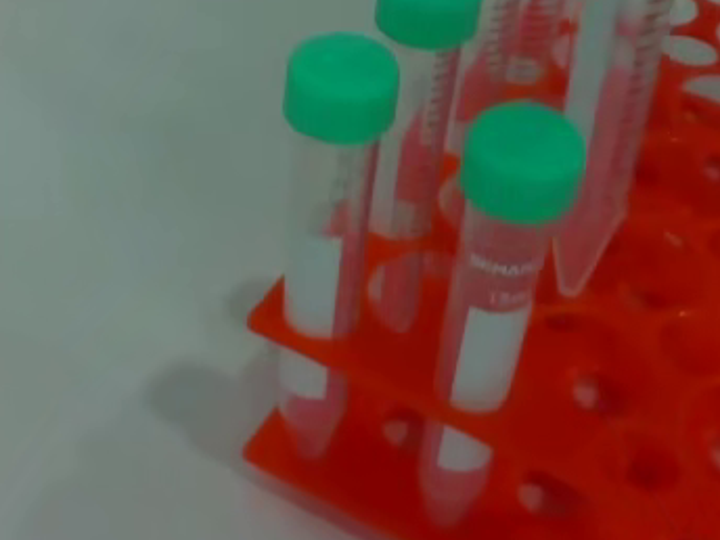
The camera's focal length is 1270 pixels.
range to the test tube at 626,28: 9.9 in
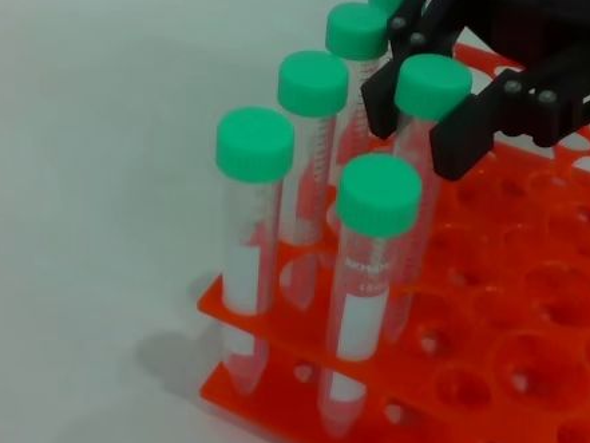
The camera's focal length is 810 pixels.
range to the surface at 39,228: 13.5 in
